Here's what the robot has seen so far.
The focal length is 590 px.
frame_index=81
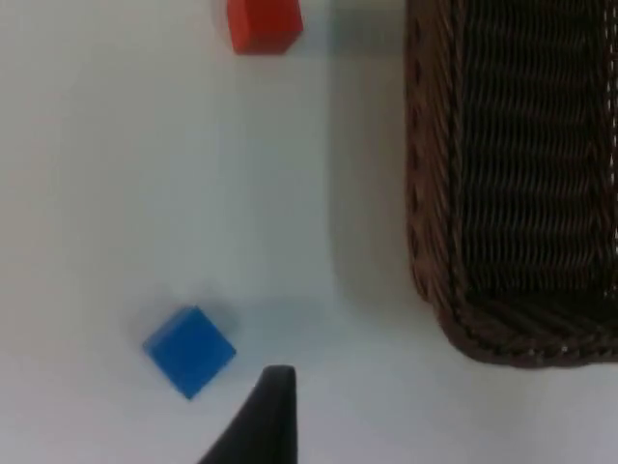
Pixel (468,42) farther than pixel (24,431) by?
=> Around 10 cm
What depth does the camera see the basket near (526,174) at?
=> Around 37 cm
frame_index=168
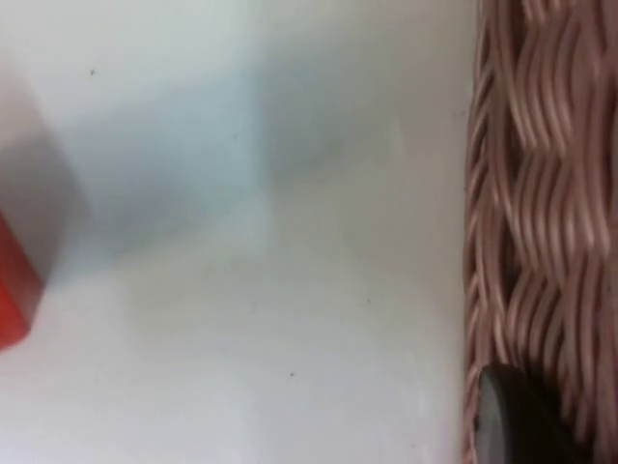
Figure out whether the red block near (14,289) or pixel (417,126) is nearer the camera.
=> The red block near (14,289)
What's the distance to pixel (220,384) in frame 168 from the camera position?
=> Around 14 cm
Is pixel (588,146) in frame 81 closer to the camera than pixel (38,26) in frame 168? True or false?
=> False
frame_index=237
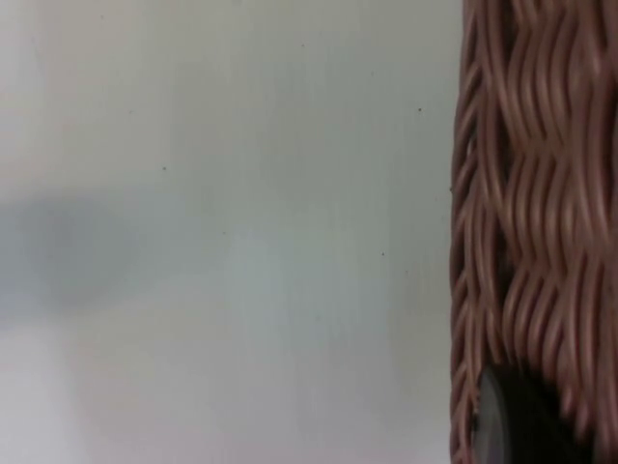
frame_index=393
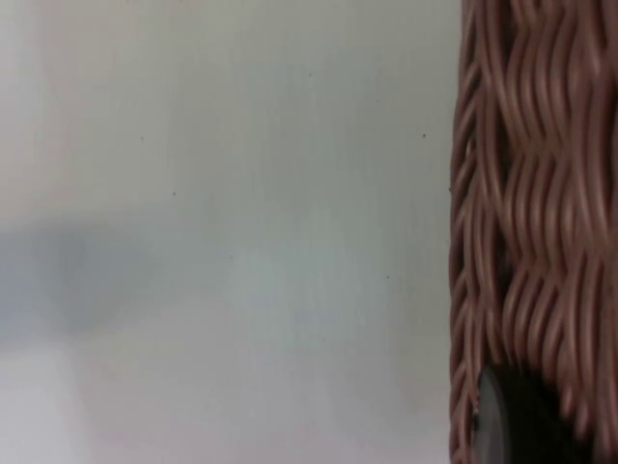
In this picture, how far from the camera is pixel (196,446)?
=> Around 23 cm
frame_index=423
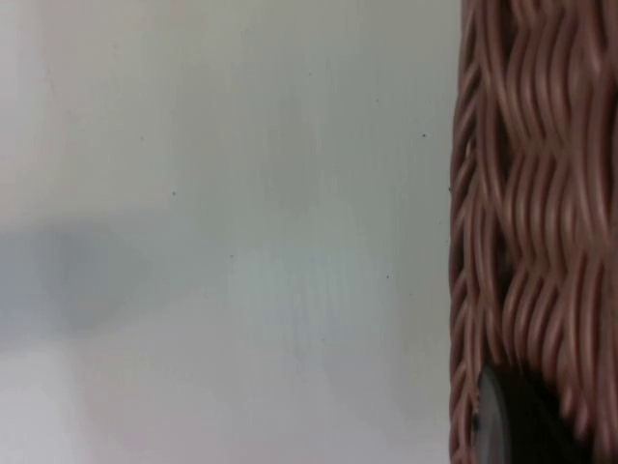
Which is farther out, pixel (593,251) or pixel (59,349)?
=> Pixel (59,349)
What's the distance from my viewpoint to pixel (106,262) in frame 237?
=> Around 21 cm
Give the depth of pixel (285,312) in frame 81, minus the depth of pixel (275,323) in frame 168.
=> 17 cm
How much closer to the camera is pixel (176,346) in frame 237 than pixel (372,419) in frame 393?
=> 4 cm
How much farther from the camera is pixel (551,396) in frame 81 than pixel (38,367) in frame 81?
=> Around 10 cm
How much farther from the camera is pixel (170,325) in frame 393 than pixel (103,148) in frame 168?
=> 10 cm
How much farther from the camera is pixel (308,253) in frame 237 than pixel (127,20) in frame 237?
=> Around 4 cm
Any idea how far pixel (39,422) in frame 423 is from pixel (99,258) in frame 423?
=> Around 6 cm
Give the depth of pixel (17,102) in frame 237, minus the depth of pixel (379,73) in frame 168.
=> 5 cm
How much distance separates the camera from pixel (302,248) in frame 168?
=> Around 14 cm
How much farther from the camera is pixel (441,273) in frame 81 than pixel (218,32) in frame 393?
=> 7 cm
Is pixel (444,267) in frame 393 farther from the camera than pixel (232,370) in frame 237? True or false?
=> True
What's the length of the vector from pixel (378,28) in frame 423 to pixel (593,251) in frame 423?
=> Around 18 cm
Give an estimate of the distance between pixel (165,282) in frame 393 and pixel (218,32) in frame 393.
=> Around 9 cm
